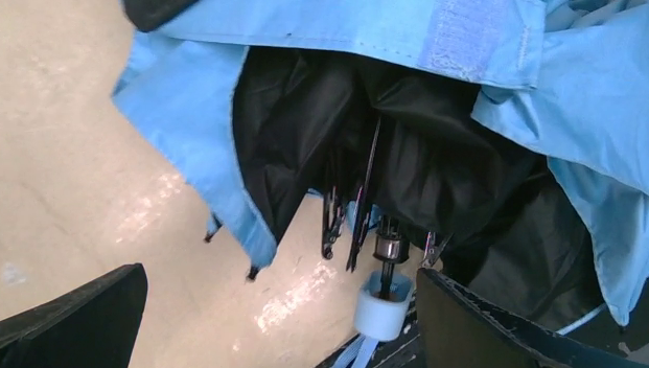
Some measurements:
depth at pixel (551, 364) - 0.072 m
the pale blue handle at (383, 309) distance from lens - 0.239 m
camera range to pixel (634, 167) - 0.165 m
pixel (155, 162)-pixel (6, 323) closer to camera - pixel (6, 323)
